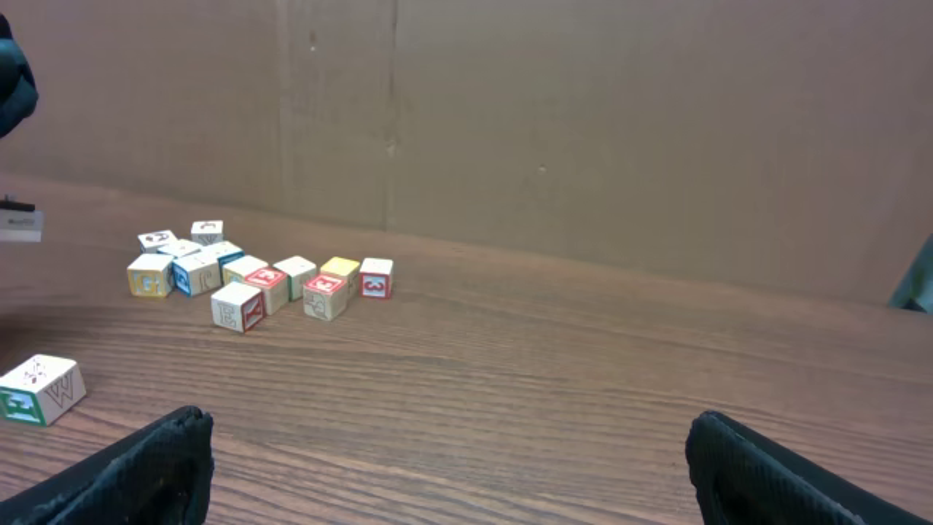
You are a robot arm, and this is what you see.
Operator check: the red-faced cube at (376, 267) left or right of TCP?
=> The side of the gripper that the red-faced cube at (376, 267) is on is the left.
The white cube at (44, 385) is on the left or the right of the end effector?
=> Horizontally, the white cube at (44, 385) is offset from the gripper to the left.
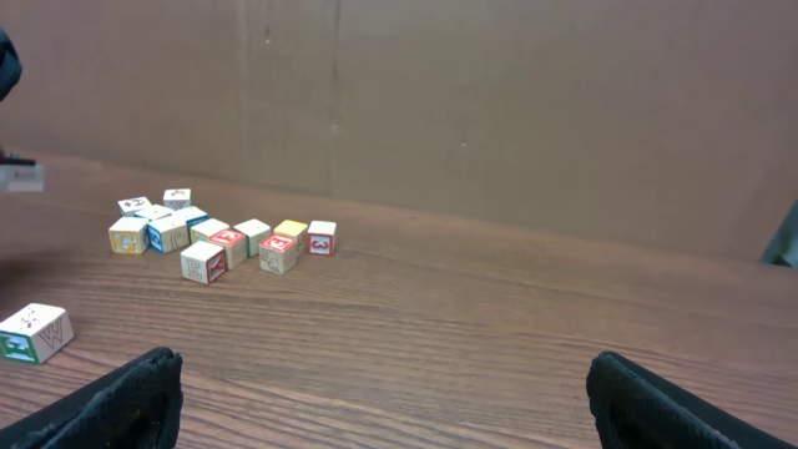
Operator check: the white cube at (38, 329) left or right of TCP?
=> The side of the gripper that the white cube at (38, 329) is on is the left.
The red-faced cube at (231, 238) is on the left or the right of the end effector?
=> Horizontally, the red-faced cube at (231, 238) is offset from the gripper to the left.
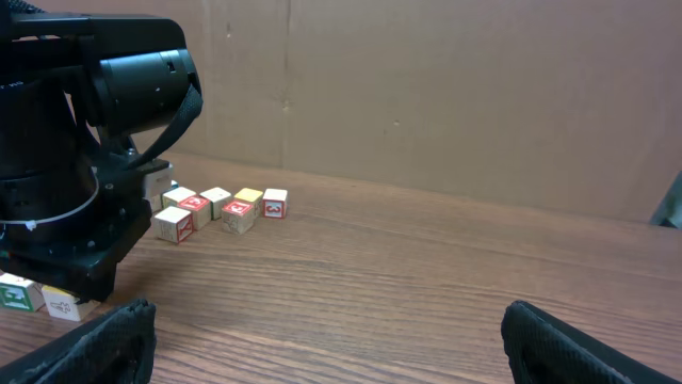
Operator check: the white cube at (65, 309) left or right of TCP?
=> The side of the gripper that the white cube at (65, 309) is on is the left.
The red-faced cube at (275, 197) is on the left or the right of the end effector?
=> Horizontally, the red-faced cube at (275, 197) is offset from the gripper to the left.
